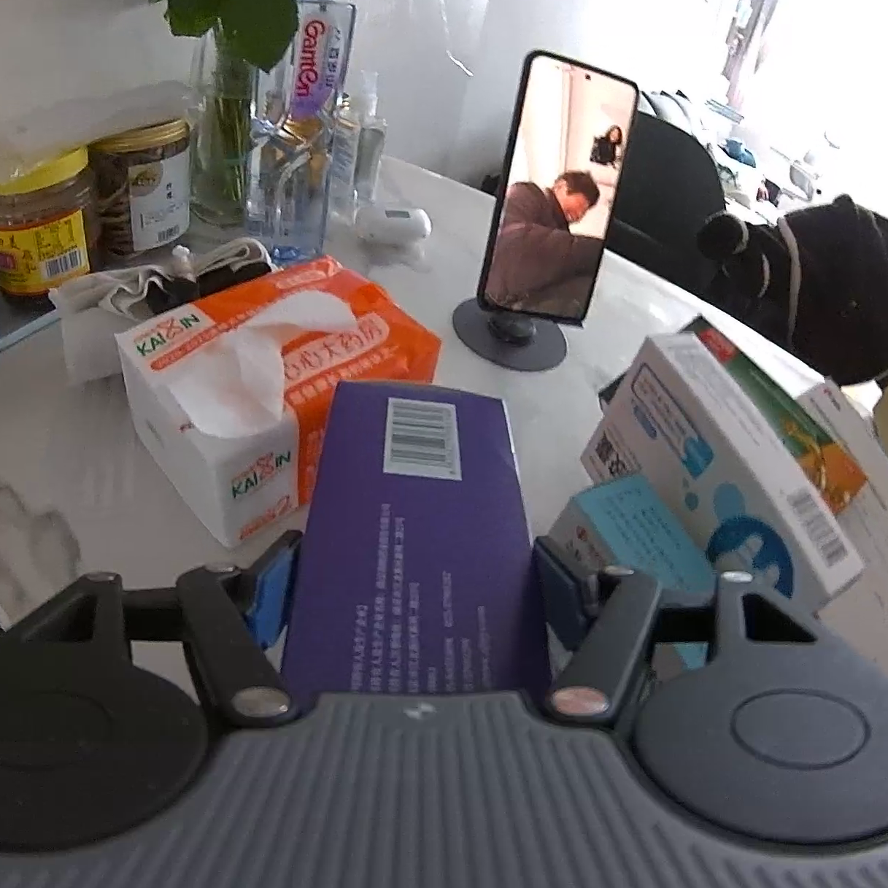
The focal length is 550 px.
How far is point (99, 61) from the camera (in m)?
0.277
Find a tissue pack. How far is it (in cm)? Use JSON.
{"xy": [271, 397], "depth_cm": 19.5}
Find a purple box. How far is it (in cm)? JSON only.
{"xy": [417, 543], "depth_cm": 12.6}
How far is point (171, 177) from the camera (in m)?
0.327
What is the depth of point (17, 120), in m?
0.241
